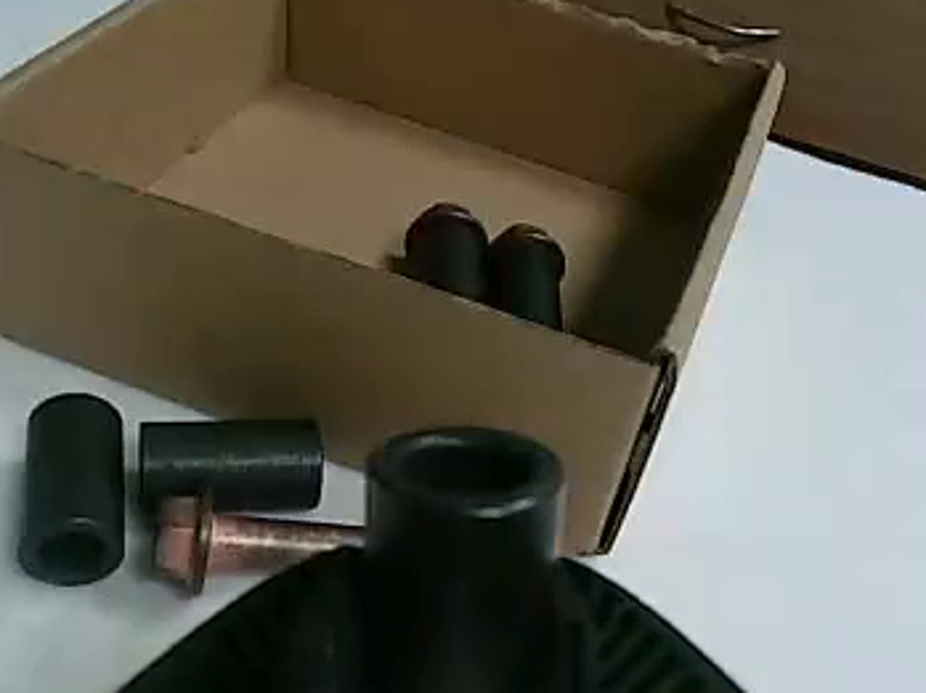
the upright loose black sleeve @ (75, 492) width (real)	18 millimeters
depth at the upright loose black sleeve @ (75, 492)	216 millimeters
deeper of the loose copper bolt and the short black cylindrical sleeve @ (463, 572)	The loose copper bolt
